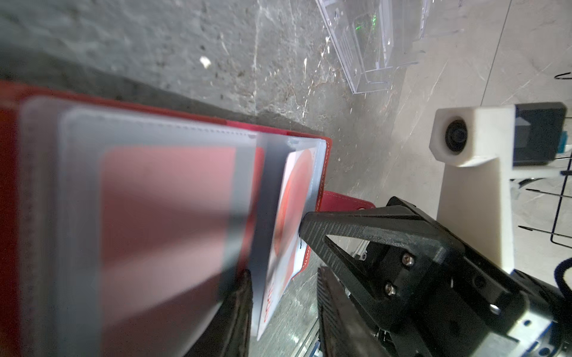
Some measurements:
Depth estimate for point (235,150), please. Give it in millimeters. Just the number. 71
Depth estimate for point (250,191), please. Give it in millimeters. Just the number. 83
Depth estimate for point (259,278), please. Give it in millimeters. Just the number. 97
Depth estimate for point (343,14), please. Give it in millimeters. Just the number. 137
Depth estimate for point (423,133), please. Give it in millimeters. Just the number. 559
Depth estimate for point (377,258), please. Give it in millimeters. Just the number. 141
